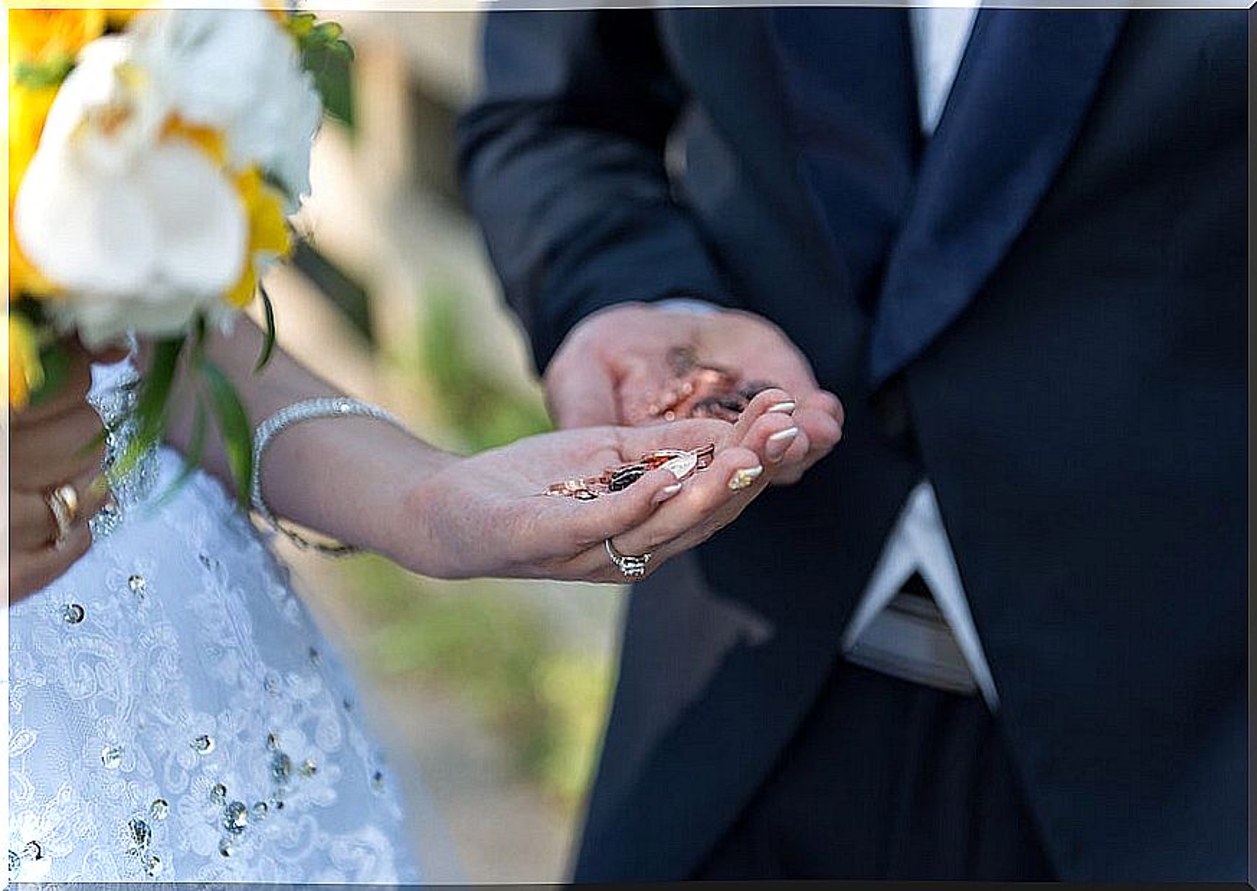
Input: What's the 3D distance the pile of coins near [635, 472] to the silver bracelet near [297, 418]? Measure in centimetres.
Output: Straight line: 17 cm.
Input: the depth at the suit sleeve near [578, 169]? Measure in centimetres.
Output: The camera is 116 cm from the suit sleeve near [578, 169].
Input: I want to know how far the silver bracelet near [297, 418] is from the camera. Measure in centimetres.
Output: Its depth is about 100 cm.
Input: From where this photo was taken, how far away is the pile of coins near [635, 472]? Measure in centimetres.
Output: Approximately 92 cm.
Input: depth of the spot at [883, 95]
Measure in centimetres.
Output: It's roughly 104 cm from the lens.
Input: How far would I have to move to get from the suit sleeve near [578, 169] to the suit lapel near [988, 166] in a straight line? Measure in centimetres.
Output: Straight line: 24 cm.
